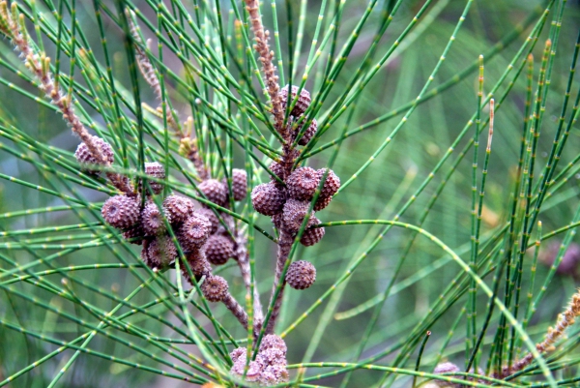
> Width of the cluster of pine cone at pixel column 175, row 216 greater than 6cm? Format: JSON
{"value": false}
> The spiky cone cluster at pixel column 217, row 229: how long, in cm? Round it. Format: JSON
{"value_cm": 3}
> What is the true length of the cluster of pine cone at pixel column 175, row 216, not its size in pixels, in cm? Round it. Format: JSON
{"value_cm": 5}
